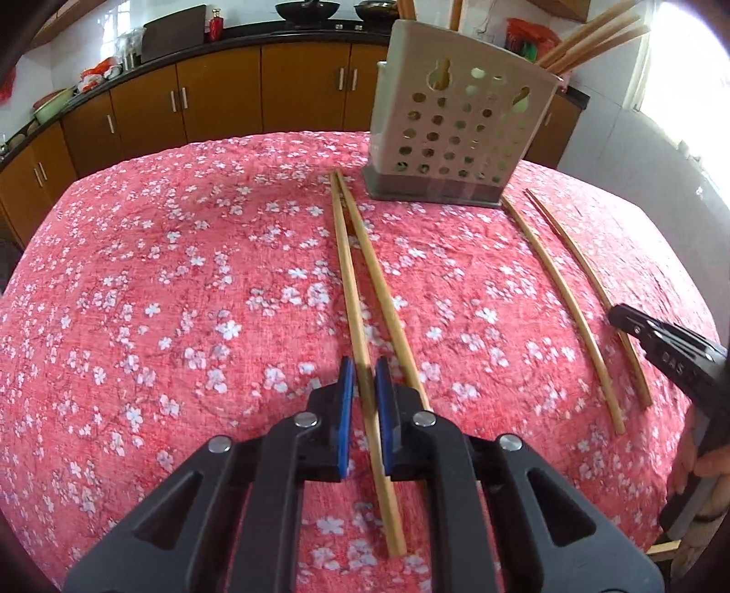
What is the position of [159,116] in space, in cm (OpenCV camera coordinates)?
(-93.2, -82.8, 81.4)

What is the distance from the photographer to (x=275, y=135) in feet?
0.910

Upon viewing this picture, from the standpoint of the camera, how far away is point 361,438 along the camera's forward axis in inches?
4.43

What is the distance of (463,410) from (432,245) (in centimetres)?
11.4

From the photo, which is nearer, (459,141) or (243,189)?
(459,141)

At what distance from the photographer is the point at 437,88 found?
142 millimetres

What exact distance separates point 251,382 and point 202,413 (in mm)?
30

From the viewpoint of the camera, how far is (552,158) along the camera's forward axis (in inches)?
57.67

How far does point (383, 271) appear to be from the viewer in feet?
0.563

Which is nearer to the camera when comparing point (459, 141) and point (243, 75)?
point (459, 141)

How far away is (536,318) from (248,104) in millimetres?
1330

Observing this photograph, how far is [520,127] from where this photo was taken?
167mm

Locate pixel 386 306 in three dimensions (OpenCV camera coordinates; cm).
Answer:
(1.2, 0.5, 15.2)

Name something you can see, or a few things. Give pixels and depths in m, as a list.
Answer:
- smooth pale bamboo chopstick (354,292): 0.154 m

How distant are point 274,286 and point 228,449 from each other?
0.358 ft

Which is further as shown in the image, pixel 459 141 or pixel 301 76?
pixel 301 76

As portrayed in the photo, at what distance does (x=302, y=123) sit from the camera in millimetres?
1110

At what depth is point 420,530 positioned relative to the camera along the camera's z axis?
0.088 metres
